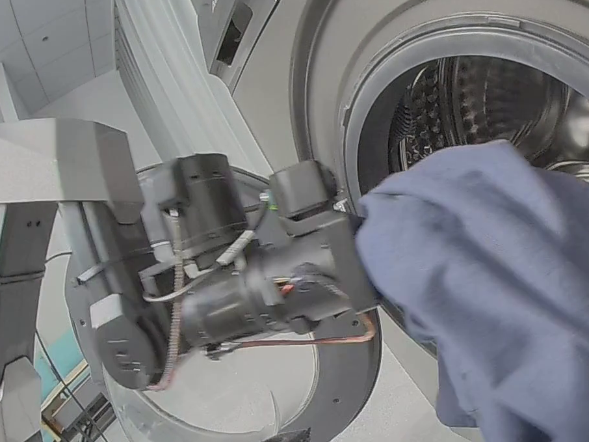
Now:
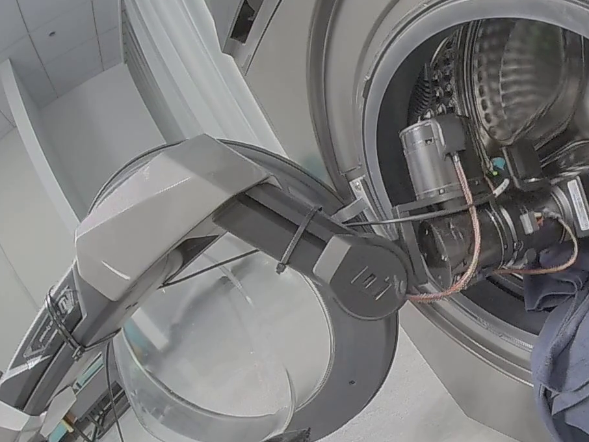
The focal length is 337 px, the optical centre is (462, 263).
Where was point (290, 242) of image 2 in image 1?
moved
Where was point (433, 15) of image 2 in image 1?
[409, 50]
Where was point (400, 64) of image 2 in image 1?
[378, 96]
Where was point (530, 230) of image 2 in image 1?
moved
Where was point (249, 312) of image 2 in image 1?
hidden
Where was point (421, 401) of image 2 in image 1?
[406, 417]
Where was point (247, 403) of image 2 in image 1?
[233, 419]
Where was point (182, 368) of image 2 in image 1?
[169, 385]
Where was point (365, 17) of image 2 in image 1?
[345, 47]
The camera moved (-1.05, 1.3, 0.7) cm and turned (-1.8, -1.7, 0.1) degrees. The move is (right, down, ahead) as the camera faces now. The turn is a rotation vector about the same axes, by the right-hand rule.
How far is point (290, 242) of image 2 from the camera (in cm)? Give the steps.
Match in image 1: it moved, so can't triangulate
Depth ≈ 20.9 cm
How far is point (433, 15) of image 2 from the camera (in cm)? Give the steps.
Match in image 1: (409, 50)
Lens distortion: too large to triangulate
Depth ≈ 17.9 cm
